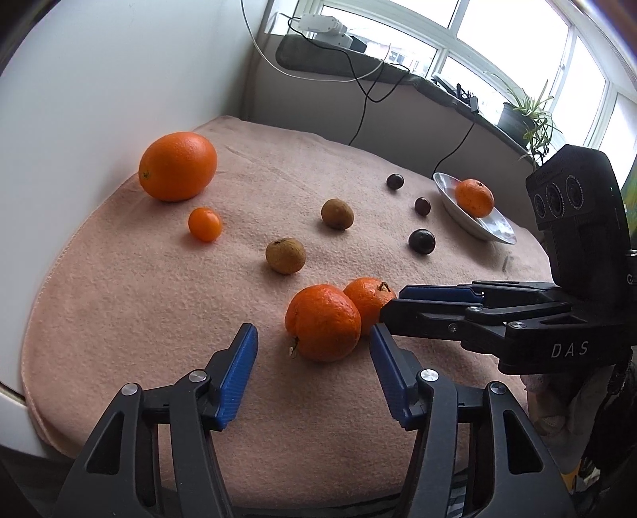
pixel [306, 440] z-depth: 9.7cm
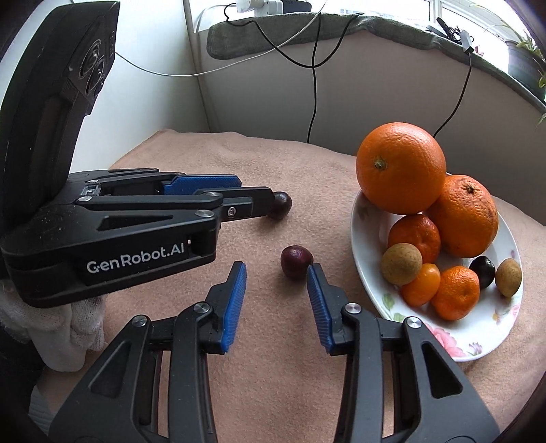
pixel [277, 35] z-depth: 26.2cm
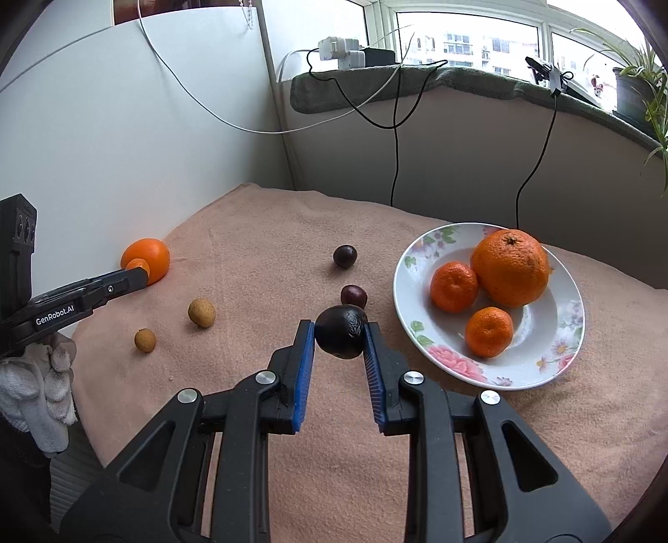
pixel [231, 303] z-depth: 24.9cm
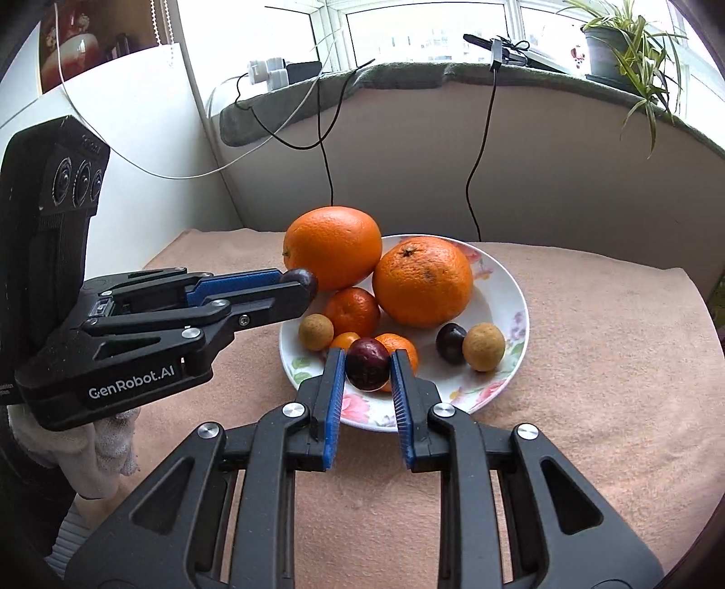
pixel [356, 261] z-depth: 19.3cm
